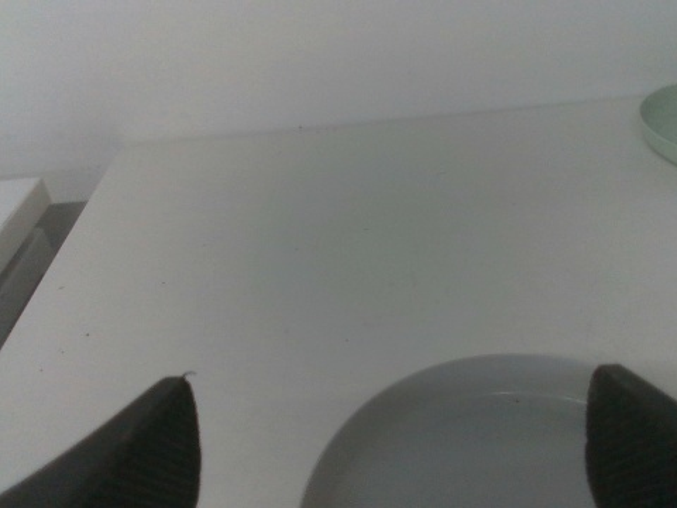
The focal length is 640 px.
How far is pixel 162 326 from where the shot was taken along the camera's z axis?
0.389 meters

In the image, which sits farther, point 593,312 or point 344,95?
point 344,95

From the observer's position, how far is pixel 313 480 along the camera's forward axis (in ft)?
0.860

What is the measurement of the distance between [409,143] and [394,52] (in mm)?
84

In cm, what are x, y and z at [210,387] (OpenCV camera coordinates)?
(-6.7, 7.0, 34.2)

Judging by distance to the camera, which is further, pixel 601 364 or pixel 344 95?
pixel 344 95

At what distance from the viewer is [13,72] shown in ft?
1.906

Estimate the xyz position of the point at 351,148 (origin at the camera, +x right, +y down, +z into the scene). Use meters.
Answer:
(0.012, -0.093, 0.566)

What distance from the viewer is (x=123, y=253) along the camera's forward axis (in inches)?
18.25

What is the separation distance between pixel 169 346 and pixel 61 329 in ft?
0.246

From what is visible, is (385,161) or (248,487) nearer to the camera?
(248,487)

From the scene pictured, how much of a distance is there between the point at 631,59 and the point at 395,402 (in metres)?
0.451

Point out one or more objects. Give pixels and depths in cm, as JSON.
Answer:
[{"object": "grey bowl", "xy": [464, 429], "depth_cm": 29.5}]

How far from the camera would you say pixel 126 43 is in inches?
22.32

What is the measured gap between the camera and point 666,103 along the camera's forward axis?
0.558 metres

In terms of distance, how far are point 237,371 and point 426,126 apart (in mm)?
330

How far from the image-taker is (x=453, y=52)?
574 mm

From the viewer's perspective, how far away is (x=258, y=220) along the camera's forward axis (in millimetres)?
480
